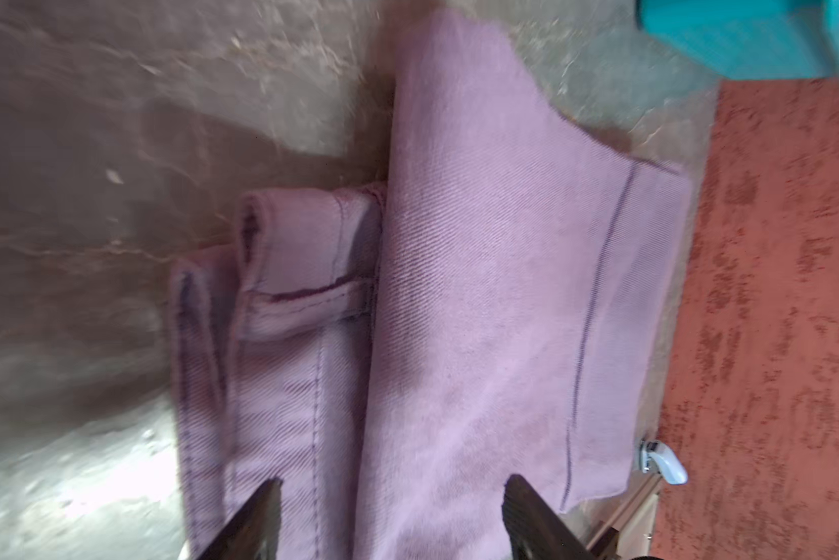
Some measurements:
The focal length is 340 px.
To get to the cloth at <516, 264>, must the teal basket at <752, 39> move right or left in the picture? left
Is the cloth at <516, 264> closer to the camera or farther from it than the teal basket at <752, 39>? closer
To reach the teal basket at <752, 39>, which vertical direction in the picture must the cloth at <516, 264> travel? up
